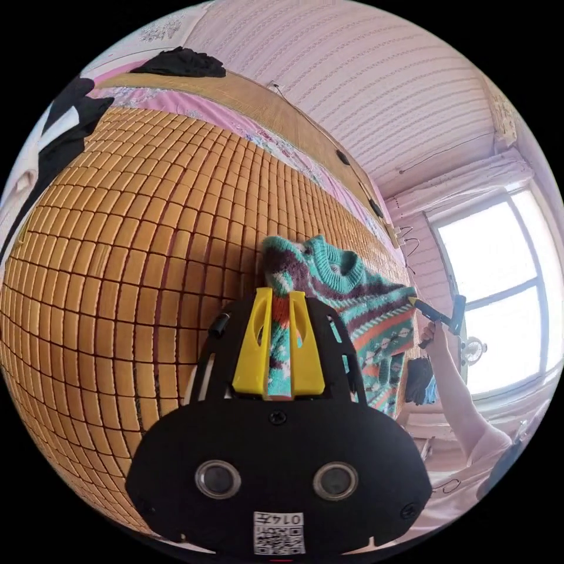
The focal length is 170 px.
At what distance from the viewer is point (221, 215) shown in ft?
0.766

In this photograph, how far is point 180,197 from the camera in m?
0.194

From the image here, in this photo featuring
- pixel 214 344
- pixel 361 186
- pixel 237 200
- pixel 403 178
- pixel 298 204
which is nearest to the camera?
pixel 214 344

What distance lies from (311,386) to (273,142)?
60.6 centimetres

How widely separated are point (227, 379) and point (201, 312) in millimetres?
146

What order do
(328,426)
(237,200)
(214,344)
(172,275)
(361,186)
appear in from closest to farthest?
1. (328,426)
2. (214,344)
3. (172,275)
4. (237,200)
5. (361,186)

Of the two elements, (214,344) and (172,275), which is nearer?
(214,344)

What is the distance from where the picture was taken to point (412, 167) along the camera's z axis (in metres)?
1.136

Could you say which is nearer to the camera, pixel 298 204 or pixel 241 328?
pixel 241 328

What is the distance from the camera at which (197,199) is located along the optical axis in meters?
0.211

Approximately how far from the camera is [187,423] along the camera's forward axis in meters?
0.039

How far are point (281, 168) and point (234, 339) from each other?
460 mm

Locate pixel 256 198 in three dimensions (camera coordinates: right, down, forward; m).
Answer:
(-0.055, -0.172, 0.291)

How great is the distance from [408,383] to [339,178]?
108.6cm

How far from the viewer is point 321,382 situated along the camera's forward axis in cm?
6.2

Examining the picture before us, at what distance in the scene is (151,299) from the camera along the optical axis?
150 mm

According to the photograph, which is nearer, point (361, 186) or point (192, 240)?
point (192, 240)

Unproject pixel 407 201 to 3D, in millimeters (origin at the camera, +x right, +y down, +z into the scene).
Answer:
(1395, -979, 1428)

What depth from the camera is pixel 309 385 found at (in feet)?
0.202

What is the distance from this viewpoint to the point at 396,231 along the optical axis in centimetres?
103.1

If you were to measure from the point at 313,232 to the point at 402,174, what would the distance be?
1.854m

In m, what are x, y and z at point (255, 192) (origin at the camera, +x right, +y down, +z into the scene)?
(-0.059, -0.189, 0.294)

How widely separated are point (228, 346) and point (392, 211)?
7.160ft
